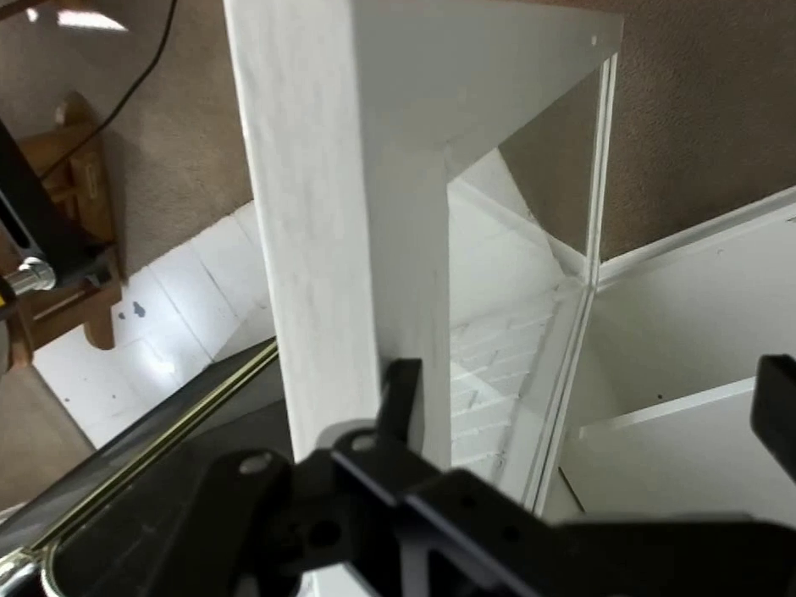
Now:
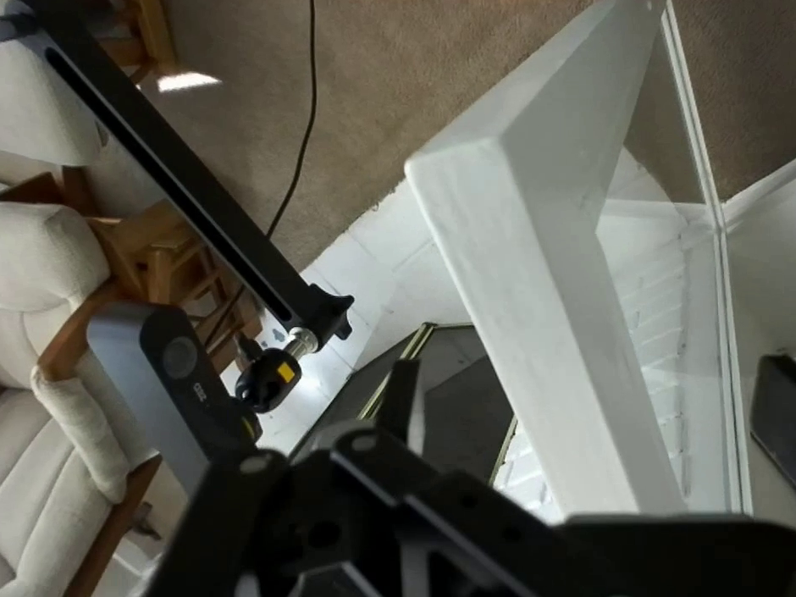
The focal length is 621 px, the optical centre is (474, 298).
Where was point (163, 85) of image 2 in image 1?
[63, 18]
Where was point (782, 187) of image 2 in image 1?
[651, 259]
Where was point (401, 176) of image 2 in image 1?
hidden
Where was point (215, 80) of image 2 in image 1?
[121, 27]
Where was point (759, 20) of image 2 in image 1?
[655, 101]
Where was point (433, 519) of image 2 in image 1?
on the gripper
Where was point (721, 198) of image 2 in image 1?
[600, 258]
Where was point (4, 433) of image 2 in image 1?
out of view
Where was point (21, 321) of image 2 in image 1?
out of view
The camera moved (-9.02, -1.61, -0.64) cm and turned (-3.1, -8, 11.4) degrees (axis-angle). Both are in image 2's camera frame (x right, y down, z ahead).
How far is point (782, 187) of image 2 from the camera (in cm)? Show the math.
Same point in image 1: (651, 259)
Lens distortion: small
Without the rotation = (651, 259) rotated by (3.1, 8, -11.4) degrees = (735, 177)
Parallax in x = 735 - 782 = -47 px
Pixels from centre = 735 - 474 = 261 px
Depth = (focal length * move right - pixels from centre * move ahead) / parallax = (621 * (-9.02) - 261 * (-0.64)) / (-47) = (-5601.42 - (-167.04)) / (-47) = -5434.38 / (-47) = 115.6 cm
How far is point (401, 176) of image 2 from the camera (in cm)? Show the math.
Same point in image 1: hidden, so can't triangulate
Estimated depth ~ 146.6 cm
